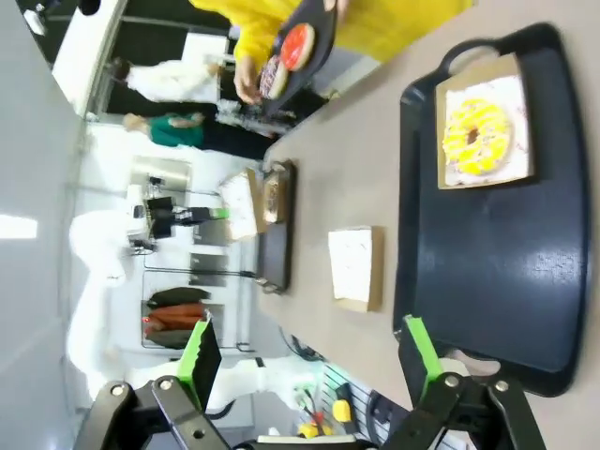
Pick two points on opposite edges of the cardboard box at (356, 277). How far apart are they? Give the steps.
Real span ≈ 15.0 cm
Endpoints: (356, 228), (356, 310)
Span in the image = 310 - 228 = 82 px
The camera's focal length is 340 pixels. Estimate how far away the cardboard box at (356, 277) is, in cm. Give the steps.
Distance = focal length · real span / span in the image = 340 · 15.0 / 82 = 62.2 cm
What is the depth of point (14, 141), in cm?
208.9
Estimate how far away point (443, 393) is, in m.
0.083
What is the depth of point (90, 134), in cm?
398.1
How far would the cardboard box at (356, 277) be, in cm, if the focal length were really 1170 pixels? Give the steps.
Distance = focal length · real span / span in the image = 1170 · 15.0 / 82 = 214.0 cm
